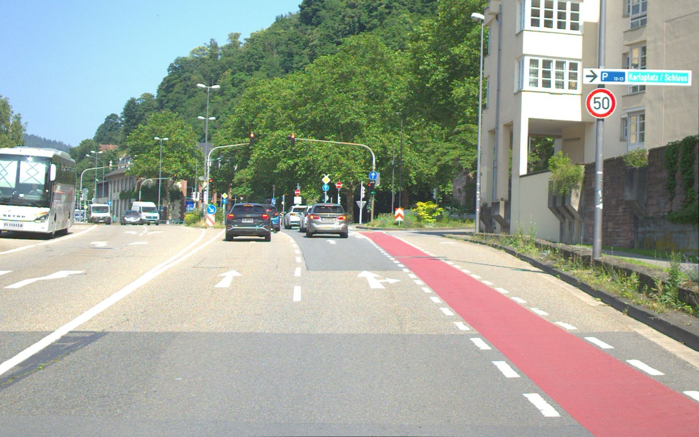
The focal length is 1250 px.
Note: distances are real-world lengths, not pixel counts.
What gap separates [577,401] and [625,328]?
18.1 feet

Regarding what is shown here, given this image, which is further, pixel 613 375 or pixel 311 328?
pixel 311 328

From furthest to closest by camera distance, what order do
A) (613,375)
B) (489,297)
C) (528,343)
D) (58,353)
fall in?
1. (489,297)
2. (528,343)
3. (58,353)
4. (613,375)

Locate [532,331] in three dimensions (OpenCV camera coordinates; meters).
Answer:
(2.16, 1.36, 14.58)

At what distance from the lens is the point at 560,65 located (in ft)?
183

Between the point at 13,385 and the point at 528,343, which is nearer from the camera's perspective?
the point at 13,385

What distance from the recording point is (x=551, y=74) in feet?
183

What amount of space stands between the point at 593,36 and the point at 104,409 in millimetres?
49720

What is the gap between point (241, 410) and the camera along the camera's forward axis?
907cm

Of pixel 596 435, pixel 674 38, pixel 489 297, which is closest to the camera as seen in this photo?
pixel 596 435

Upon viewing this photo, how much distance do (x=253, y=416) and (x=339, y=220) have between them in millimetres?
45609

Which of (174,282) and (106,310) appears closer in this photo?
(106,310)

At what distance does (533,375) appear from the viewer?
433 inches

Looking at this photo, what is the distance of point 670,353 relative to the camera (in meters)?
12.4

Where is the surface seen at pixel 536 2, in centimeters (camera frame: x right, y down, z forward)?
(849, -945, 5608)

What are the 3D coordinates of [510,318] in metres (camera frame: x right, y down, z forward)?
(2.12, 1.34, 16.15)

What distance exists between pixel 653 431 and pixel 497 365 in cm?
343

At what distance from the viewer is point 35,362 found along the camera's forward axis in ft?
37.6

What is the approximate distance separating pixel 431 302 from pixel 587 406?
373 inches

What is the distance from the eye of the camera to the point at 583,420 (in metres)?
8.74

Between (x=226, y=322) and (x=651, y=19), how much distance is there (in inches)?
1564

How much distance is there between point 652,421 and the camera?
28.4ft

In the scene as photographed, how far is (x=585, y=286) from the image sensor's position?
21980 millimetres
